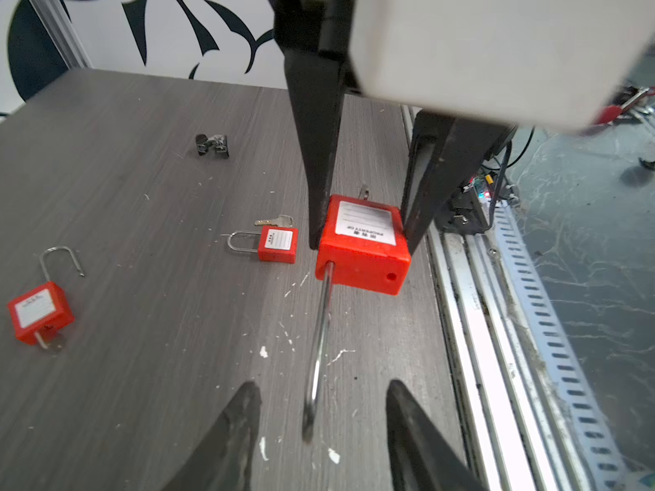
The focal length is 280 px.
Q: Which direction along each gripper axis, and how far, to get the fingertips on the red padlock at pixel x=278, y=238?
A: 4.8 cm to the left, then 6.6 cm down, then 24.7 cm forward
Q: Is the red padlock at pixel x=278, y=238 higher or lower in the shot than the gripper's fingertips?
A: higher
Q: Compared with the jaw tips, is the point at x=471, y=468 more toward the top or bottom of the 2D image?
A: bottom
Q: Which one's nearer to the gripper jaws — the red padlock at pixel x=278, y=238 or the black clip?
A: the red padlock
